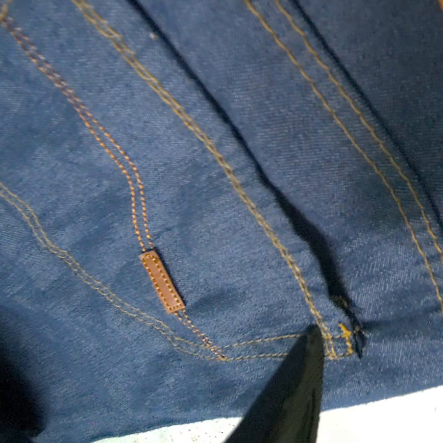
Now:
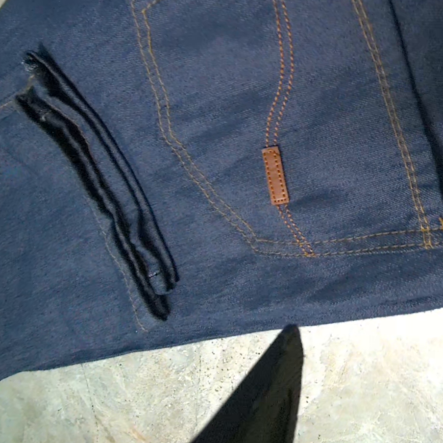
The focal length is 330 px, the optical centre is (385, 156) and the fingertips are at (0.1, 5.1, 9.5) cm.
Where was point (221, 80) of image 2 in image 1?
[74, 184]
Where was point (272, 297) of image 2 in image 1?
[199, 401]
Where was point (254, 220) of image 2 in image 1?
[164, 321]
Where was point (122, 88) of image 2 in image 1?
out of view
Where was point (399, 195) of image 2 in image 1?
[294, 294]
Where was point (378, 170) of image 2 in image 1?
[266, 267]
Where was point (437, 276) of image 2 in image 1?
[348, 389]
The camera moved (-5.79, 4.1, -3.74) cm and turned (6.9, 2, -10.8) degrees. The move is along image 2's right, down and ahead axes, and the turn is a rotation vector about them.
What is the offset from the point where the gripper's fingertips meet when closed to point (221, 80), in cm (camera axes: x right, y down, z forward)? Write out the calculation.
Same point in image 1: (74, 184)
Lens distortion: small
Corrected for the turn = (74, 184) rotated by (-6.9, -2, 10.8) degrees = (46, 163)
Parallax in x = 46 - 221 = -175 px
Pixels from centre = 46 - 385 = -339 px
Depth = (focal length * move right - pixels from centre * move ahead) / parallax = (330 * (-5.79) - (-339) * (-3.74)) / (-175) = (-1910.7 - 1267.86) / (-175) = -3178.56 / (-175) = 18.2 cm
Right of the camera ≈ -9.1 cm
Down from the camera ≈ -3.9 cm
Offset = (right, down, depth) - fingertips = (-9.1, -3.9, 18.2) - (0.1, 5.1, 9.5) = (-9.2, -9.0, 8.7) cm
Between the fingers? no
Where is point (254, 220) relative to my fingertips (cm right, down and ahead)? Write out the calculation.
Same point in image 1: (164, 321)
Lens distortion: small
Corrected for the turn = (164, 321) rotated by (-6.9, -2, 10.8) degrees = (98, 328)
Parallax in x = 98 - 254 = -156 px
Pixels from centre = 98 - 385 = -287 px
Depth = (focal length * move right - pixels from centre * move ahead) / parallax = (330 * (-5.79) - (-287) * (-3.74)) / (-156) = (-1910.7 - 1073.38) / (-156) = -2984.08 / (-156) = 19.1 cm
Right of the camera ≈ -7.6 cm
Down from the camera ≈ 3.4 cm
Offset = (right, down, depth) - fingertips = (-7.6, 3.4, 19.1) - (0.1, 5.1, 9.5) = (-7.7, -1.7, 9.6) cm
Between the fingers? no
